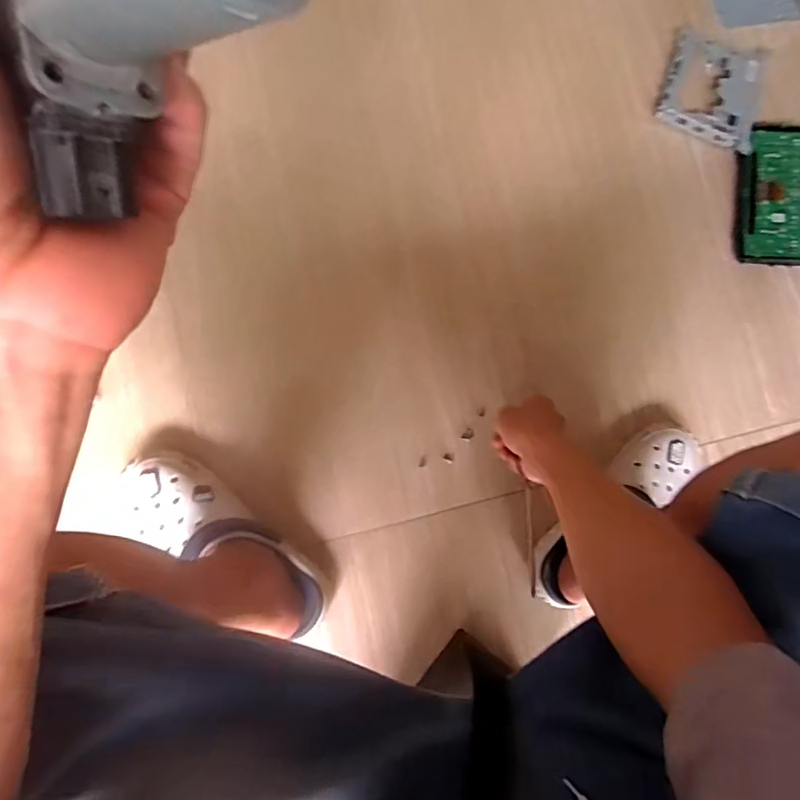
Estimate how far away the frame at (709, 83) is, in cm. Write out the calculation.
Edge pixels: (725, 43), (696, 137)
Real size ≈ 14.3 cm
Size in the image = sqrt((725 - 696)^2 + (137 - 43)^2) = 98 px
Focal length ≈ 540 px
Depth = focal length * real size / size in the image = 540 * 14.3 / 98 = 78.8 cm
